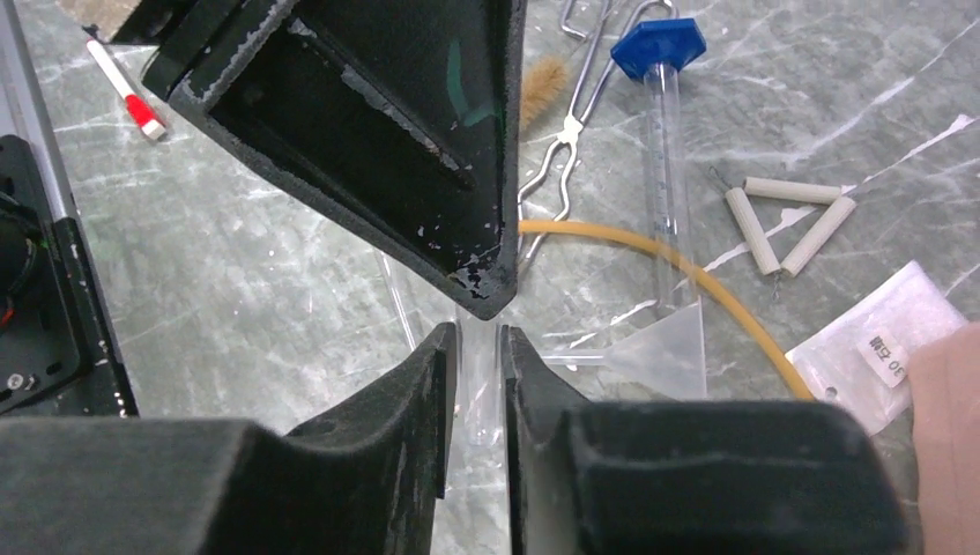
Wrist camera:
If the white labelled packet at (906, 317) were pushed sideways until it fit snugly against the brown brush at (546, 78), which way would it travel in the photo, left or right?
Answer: left
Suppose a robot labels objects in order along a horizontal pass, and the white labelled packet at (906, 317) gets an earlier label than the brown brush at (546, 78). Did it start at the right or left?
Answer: right
